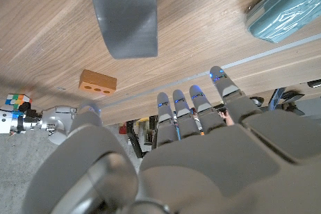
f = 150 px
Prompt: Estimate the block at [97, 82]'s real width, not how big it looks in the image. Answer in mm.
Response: Approximately 59 mm.

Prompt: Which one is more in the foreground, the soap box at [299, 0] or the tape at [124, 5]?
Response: The tape.

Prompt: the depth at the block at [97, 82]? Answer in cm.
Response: Approximately 45.0 cm.

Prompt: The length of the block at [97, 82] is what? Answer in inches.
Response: Approximately 4.1 in.

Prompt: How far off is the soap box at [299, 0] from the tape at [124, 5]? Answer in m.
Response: Approximately 0.249 m.

